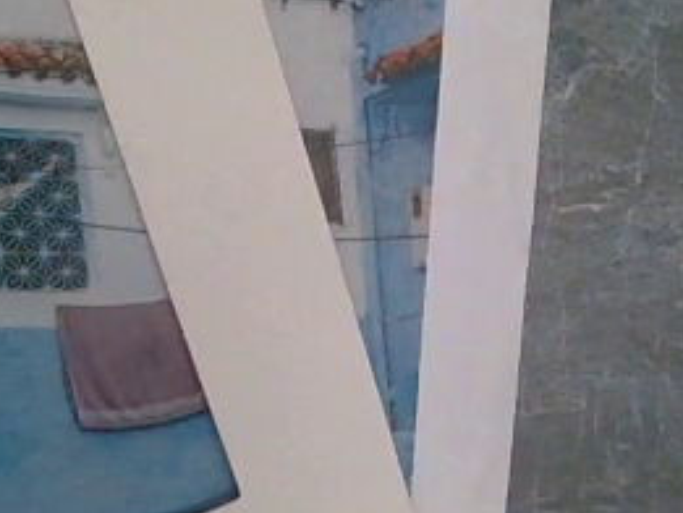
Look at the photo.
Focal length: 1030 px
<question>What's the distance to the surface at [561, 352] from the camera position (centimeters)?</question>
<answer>17.2 cm from the camera.</answer>
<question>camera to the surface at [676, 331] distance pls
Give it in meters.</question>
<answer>Somewhere near 0.181 m.</answer>
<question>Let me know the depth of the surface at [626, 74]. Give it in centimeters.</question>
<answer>Roughly 17.0 cm.</answer>
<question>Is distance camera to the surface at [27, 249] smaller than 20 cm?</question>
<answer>Yes</answer>
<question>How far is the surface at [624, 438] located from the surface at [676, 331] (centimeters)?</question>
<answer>That's roughly 2.1 cm.</answer>
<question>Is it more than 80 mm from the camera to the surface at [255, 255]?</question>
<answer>Yes</answer>
